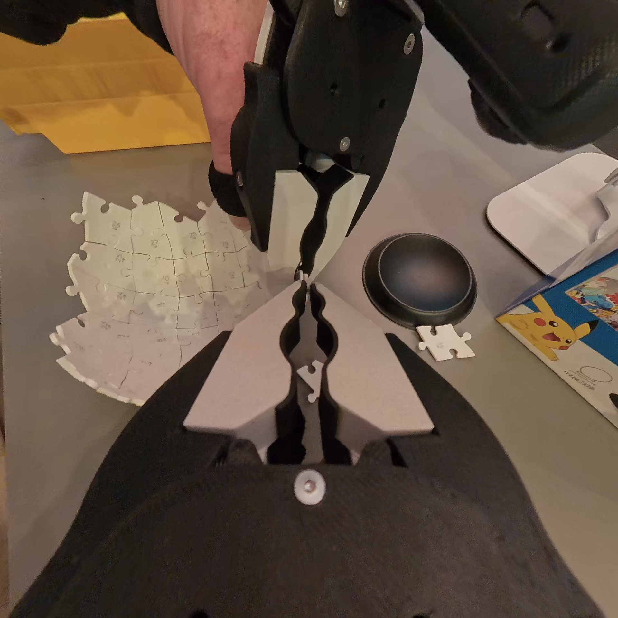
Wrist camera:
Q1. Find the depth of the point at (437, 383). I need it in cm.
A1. The point at (437, 383) sits about 7.6 centimetres away.

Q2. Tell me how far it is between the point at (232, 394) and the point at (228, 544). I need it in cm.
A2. About 3.4 centimetres, straight-line.

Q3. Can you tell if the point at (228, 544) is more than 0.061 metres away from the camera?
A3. no

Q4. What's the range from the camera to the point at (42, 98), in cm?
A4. Roughly 22.5 centimetres from the viewpoint.

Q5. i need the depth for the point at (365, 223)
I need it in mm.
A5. Depth: 237 millimetres.

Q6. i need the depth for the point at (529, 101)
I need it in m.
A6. The camera is 0.055 metres from the point at (529, 101).

